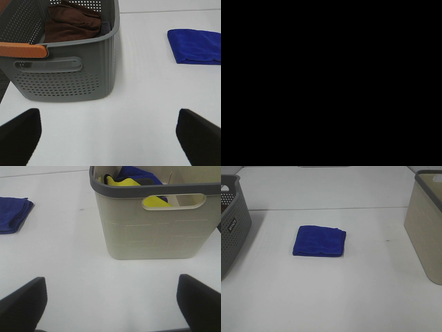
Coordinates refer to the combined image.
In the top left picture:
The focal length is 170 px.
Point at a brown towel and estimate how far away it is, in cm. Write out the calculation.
Pixel: (73, 22)
Edge pixels: (45, 22), (100, 17)
Span in the image = √((100 − 45)² + (22 − 17)²) = 55 px
True span ≈ 17.0 cm
Distance = focal length × true span / span in the image = 170 × 17.0 / 55 = 52.5 cm
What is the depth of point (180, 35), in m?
0.499
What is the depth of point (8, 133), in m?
0.084
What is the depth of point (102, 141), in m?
0.337
